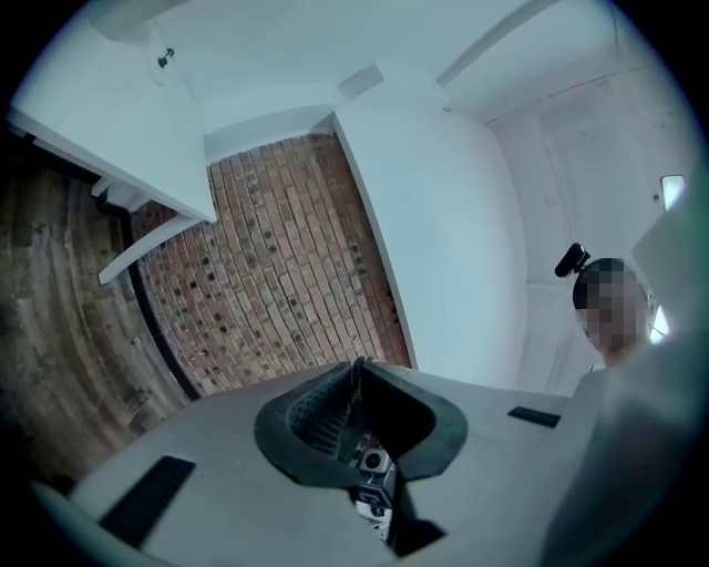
The spot at [301, 217] sits 75 cm from the camera.
The spot at [425, 357] has a depth from the camera of 92 cm.
Taking depth into account, the spot at [215, 346] and the spot at [301, 217] are 79 cm apart.
From the lens, the spot at [256, 289] is about 72 cm away.
The 3D distance between the spot at [216, 267] and the spot at [465, 260] comes to 137 cm.
